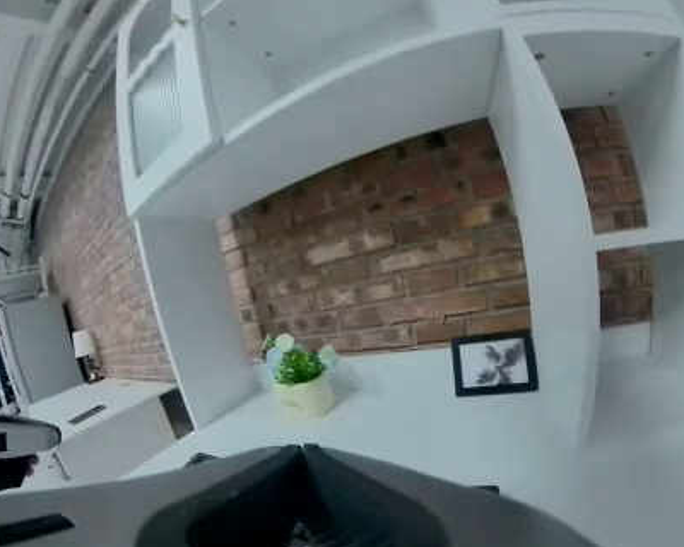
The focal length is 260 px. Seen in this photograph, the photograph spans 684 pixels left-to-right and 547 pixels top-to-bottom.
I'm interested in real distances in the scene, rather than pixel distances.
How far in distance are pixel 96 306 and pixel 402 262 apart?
1849 mm

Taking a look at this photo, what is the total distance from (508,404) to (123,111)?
0.972 meters

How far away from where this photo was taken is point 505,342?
43.2cm

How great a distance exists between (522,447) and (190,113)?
69.9cm

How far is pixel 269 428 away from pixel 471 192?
62.9cm

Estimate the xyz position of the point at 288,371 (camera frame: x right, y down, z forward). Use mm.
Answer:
(-102, 187, 459)

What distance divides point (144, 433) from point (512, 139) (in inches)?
53.77

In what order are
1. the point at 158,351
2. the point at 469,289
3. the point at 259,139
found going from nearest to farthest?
the point at 259,139
the point at 469,289
the point at 158,351

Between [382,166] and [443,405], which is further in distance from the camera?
[382,166]

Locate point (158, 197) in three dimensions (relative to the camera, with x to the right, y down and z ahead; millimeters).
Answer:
(-351, -164, 435)

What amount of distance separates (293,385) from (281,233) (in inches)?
15.63

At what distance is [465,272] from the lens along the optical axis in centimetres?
52.7

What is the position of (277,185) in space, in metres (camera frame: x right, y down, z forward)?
(-0.141, -0.204, 0.576)

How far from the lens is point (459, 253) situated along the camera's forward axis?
53.0 cm

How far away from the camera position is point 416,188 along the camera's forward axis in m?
0.550

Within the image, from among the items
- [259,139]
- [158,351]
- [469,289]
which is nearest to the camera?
[259,139]

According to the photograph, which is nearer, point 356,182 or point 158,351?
point 356,182

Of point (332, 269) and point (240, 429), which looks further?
point (332, 269)

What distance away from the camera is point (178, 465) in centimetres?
32.9

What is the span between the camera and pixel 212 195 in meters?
0.519

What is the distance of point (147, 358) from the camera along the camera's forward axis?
102.4 centimetres

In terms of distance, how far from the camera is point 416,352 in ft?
1.661

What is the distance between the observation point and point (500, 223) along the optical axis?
1.626 ft
